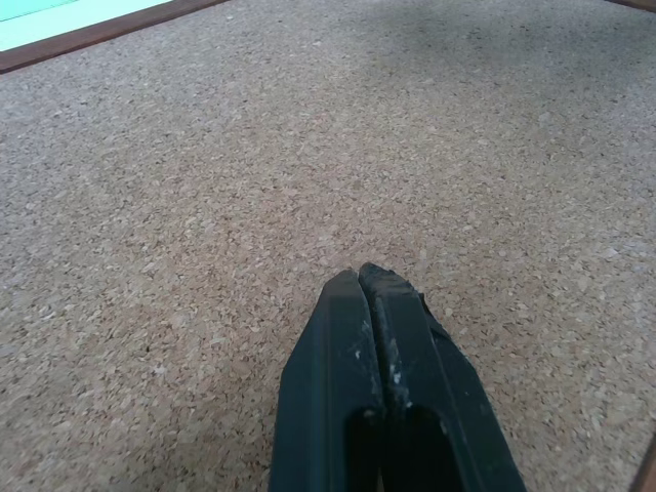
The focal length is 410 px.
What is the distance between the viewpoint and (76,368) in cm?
9.5

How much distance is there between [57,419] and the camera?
3.44 inches

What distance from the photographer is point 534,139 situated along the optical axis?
152mm

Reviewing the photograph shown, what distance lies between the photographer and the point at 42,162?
0.142 m

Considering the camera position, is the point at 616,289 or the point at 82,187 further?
the point at 82,187

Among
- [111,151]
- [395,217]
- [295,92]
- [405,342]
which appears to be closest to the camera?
[405,342]

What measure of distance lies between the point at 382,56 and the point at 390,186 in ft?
0.304

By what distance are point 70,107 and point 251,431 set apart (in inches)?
6.13

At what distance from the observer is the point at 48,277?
111 mm

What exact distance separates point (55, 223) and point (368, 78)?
0.446 ft

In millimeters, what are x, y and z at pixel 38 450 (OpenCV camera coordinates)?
(-61, 42, 84)

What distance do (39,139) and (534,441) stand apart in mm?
186

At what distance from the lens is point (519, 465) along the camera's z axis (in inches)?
3.25

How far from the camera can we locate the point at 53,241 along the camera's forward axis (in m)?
0.119

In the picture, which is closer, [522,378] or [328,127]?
[522,378]

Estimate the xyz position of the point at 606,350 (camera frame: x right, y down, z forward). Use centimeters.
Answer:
(6.8, 2.5, 9.9)

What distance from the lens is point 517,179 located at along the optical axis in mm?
138

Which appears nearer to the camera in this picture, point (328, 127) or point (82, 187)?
point (82, 187)

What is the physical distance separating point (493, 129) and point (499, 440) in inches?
5.08

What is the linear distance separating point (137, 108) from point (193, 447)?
5.43 inches

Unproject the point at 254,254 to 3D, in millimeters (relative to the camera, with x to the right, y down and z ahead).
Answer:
(-22, 1, 117)

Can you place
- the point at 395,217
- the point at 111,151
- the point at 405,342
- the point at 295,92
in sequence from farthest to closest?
the point at 295,92, the point at 111,151, the point at 395,217, the point at 405,342

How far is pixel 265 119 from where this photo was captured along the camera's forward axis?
0.160 metres
